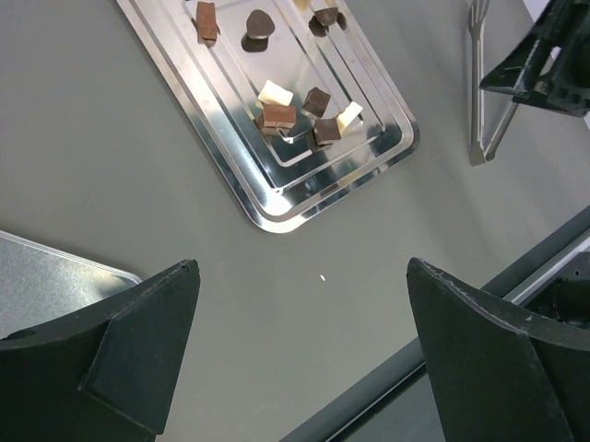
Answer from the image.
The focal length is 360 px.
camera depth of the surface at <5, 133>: 13 inches
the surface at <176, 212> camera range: 14 inches
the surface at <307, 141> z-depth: 17 inches
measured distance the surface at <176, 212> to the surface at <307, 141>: 7 inches
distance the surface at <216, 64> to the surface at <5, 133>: 8 inches
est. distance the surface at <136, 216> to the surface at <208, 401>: 7 inches
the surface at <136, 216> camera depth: 14 inches
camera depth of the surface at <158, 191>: 14 inches
